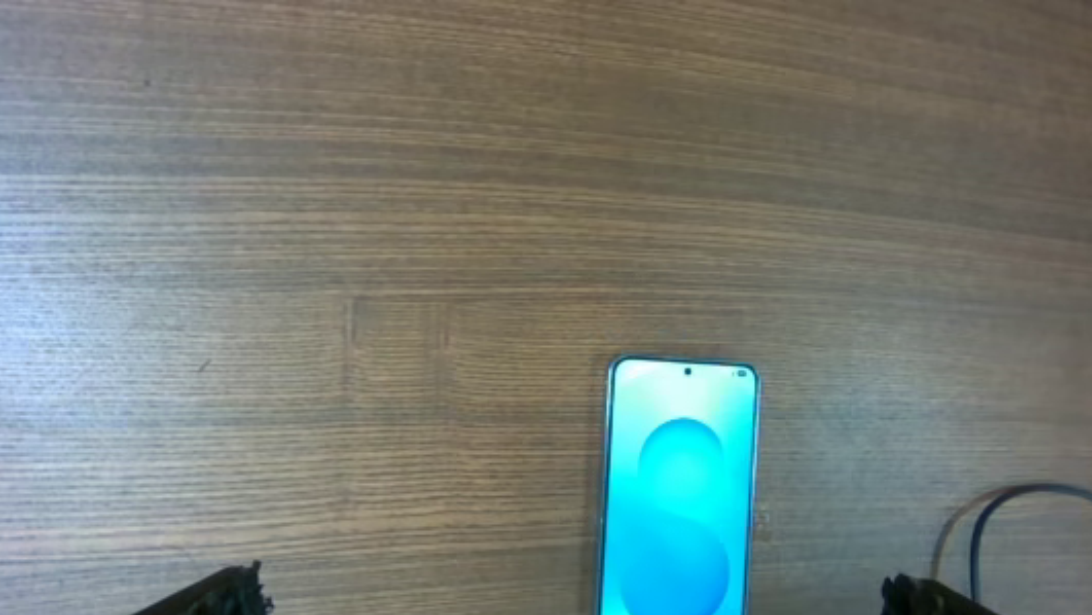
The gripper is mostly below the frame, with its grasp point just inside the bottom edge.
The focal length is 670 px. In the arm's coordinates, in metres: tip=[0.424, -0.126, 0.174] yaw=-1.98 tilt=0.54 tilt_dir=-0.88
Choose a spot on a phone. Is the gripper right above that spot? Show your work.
Phone: at (681, 402)
Spot straight below the gripper: (467, 463)
Error right in the picture ≈ 0.092 m
Error up in the picture ≈ 0.026 m
Picture right, in the arm's axes = (cos(yaw), sin(yaw)) = (cos(-1.98), sin(-1.98)) = (-0.398, -0.917)
Picture up, in the arm's axes = (-sin(yaw), cos(yaw)) = (0.917, -0.398)
Move = error right * picture right + error up * picture up = 0.092 * (-0.398, -0.917) + 0.026 * (0.917, -0.398) = (-0.013, -0.095) m
New position = tip + move = (0.424, -0.126) + (-0.013, -0.095) = (0.411, -0.221) m
Length of the move = sqrt((-0.013)^2 + (-0.095)^2) = 0.096 m
Lined up (within 0.02 m)? 0.096 >= 0.02, so no
